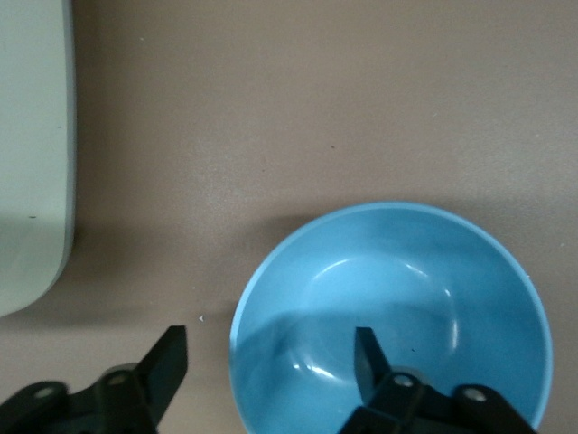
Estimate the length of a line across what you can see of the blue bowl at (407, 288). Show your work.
True size ≈ 13.3 cm
Edge pixels: (232, 321), (544, 313)
Size in pixels = √((544 - 232)² + (321 - 313)²) = 312 px
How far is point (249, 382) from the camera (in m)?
0.159
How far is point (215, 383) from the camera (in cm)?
19.5
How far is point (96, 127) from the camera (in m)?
0.193
